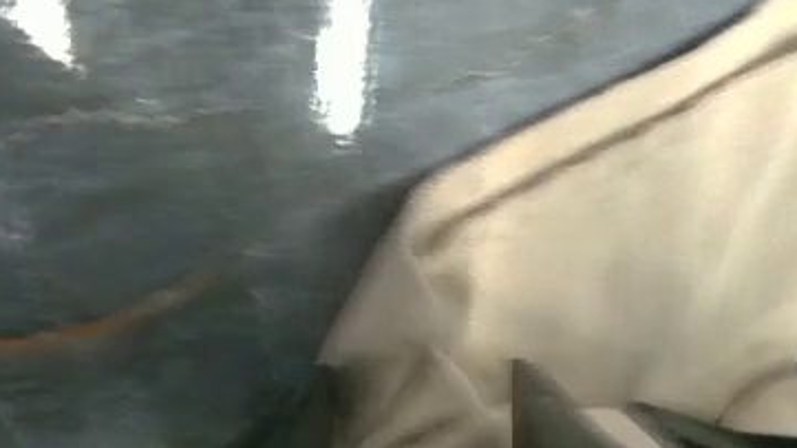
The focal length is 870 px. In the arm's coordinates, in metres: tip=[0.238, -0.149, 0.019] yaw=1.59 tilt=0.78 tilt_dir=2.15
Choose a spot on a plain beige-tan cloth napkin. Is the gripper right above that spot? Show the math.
Plain beige-tan cloth napkin: pixel (643, 246)
Spot straight below the gripper: (403, 374)
Error right in the image ~ 0.077 m
Error up in the image ~ -0.002 m
Image right, in the arm's axes = (cos(yaw), sin(yaw)) = (cos(1.59), sin(1.59)) = (-0.019, 1.000)
Image up, in the arm's axes = (-sin(yaw), cos(yaw)) = (-1.000, -0.019)
Move = error right * image right + error up * image up = 0.077 * (-0.019, 1.000) + (-0.002) * (-1.000, -0.019) = (0.001, 0.077) m
New position = tip + move = (0.238, -0.149) + (0.001, 0.077) = (0.239, -0.072) m
Length of the move = sqrt(0.001**2 + 0.077**2) = 0.077 m
Lined up (within 0.02 m)? 0.077 >= 0.02, so no
